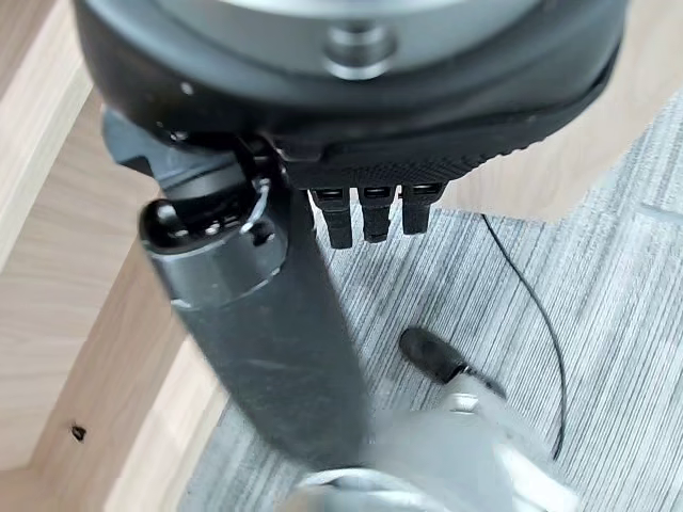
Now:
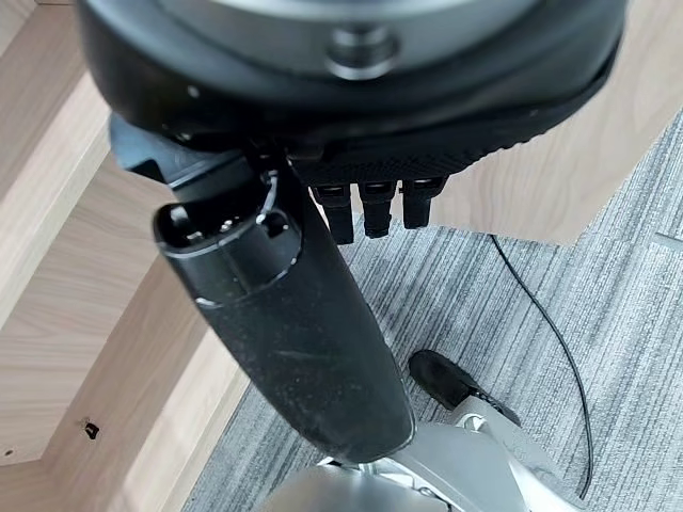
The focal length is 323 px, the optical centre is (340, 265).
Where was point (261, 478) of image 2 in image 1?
[258, 468]
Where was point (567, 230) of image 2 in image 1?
[555, 208]
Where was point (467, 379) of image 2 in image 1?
[458, 358]
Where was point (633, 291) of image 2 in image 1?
[619, 264]
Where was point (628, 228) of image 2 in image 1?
[613, 200]
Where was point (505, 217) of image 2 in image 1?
[493, 196]
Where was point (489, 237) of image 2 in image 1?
[478, 216]
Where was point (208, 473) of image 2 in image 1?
[204, 465]
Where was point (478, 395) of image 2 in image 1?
[468, 372]
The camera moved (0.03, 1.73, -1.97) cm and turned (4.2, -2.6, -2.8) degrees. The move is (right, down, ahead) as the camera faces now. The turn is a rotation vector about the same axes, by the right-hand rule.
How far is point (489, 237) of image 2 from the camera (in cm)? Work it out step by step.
In image 1: (478, 216)
Lens distortion: small
With the camera's turn undone = (478, 216) rotated by (-4.2, 2.6, 2.8) degrees = (496, 246)
Parallax in y = 246 − 237 = 9 px, too small to triangulate
Estimated depth ≈ 61.5 cm
